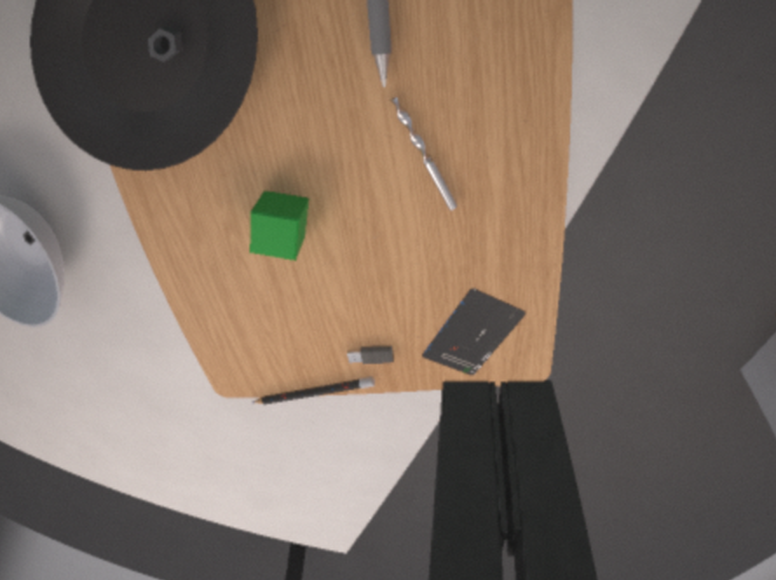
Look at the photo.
gripper nearer the nut seen at (159, 49) vs the pencil seen at (316, 391) = The nut
fingertips → the card = 0.31m
the block horizontal offset from tool tip = Left: 0.12m
lens-to-USB stick distance = 0.41m
the plate seen at (138, 87) from gripper fingertips = 0.32m
the USB stick L/R of the jaws = Left
fingertip-to-drill bit lateral offset = Left: 0.02m
